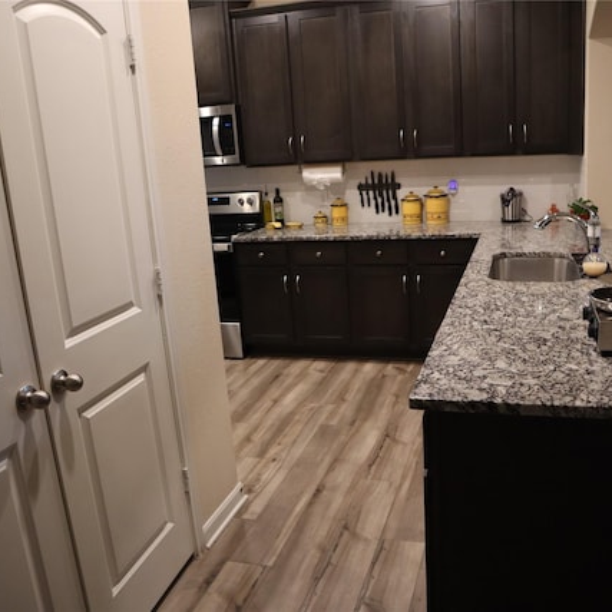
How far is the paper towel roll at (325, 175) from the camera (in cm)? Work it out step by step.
Edges: (301, 178), (344, 175)
True size ≈ 30.9 cm
Apparent size = √((344 − 301)² + (178 − 175)²) = 43 px
Focal length ≈ 650 px
Depth = focal length × true size ÷ apparent size = 650 × 30.9 ÷ 43 = 467.1 cm
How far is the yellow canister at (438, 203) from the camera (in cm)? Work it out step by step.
Edges: (437, 186), (437, 225)
True size ≈ 27.7 cm
Apparent size = 225 − 186 = 39 px
Depth = focal length × true size ÷ apparent size = 650 × 27.7 ÷ 39 = 461.7 cm
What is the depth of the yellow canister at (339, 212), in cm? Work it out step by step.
Edges: (338, 197), (339, 227)
True size ≈ 21.7 cm
Apparent size = √((339 − 338)² + (227 − 197)²) = 30 px
Depth = focal length × true size ÷ apparent size = 650 × 21.7 ÷ 30 = 470.2 cm
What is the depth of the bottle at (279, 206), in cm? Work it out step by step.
Edges: (277, 187), (279, 222)
True size ≈ 26.7 cm
Apparent size = √((279 − 277)² + (222 − 187)²) = 35 px
Depth = focal length × true size ÷ apparent size = 650 × 26.7 ÷ 35 = 495.9 cm
